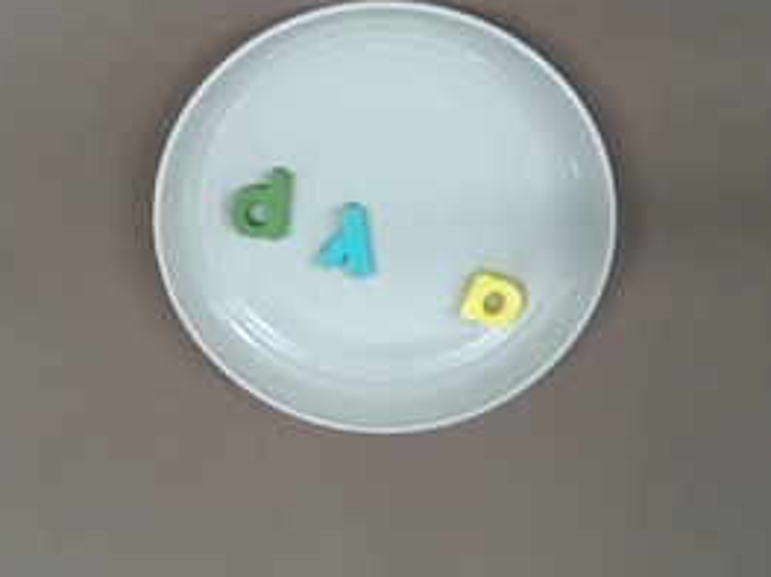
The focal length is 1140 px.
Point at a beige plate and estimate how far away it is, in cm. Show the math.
Pixel: (403, 86)
Endpoints: (153, 216), (617, 216)
Apparent size = 617 - 153 = 464 px
True size ≈ 19.9 cm
Distance from the camera = focal length × true size / apparent size = 1140 × 19.9 / 464 = 48.9 cm
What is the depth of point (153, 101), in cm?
49.9
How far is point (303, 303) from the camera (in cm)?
52.3
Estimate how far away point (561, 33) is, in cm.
48.3
